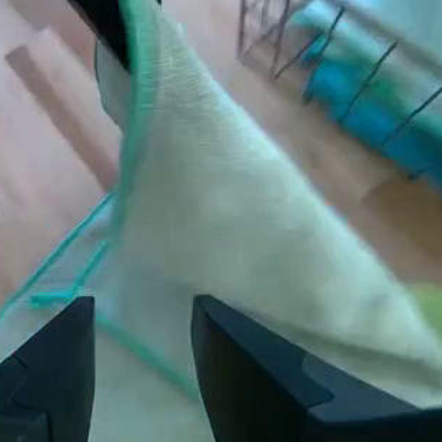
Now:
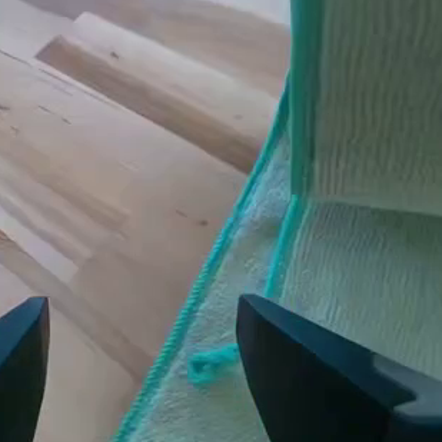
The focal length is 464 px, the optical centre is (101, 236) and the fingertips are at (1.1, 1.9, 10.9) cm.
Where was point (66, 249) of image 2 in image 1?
out of view
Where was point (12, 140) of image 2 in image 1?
out of view
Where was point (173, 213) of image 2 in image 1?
[55, 206]
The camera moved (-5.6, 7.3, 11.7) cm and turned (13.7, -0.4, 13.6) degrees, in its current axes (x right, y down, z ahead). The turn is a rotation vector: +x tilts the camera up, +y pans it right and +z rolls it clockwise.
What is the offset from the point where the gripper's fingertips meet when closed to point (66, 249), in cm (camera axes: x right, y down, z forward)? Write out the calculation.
Same point in image 1: out of view, so can't triangulate
Depth by eye ≈ 20.2 cm
Right of the camera = (x - centre x) * depth / focal length = (66 - 101) * 20.2 / 464 = -1.5 cm
Down from the camera = (y - centre y) * depth / focal length = (249 - 236) * 20.2 / 464 = 0.6 cm
From the fingertips = (right, down, depth) - fingertips = (-1.5, 0.6, 20.2) - (1.1, 1.9, 10.9) = (-2.6, -1.3, 9.3) cm
Is that point where the fingertips would close? no
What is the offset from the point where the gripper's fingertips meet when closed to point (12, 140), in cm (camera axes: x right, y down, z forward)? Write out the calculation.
Same point in image 1: out of view, so can't triangulate
Depth by eye ≈ 23.7 cm
Right of the camera = (x - centre x) * depth / focal length = (12 - 101) * 23.7 / 464 = -4.5 cm
Down from the camera = (y - centre y) * depth / focal length = (140 - 236) * 23.7 / 464 = -4.9 cm
From the fingertips = (right, down, depth) - fingertips = (-4.5, -4.9, 23.7) - (1.1, 1.9, 10.9) = (-5.6, -6.8, 12.8) cm
Is that point where the fingertips would close? no
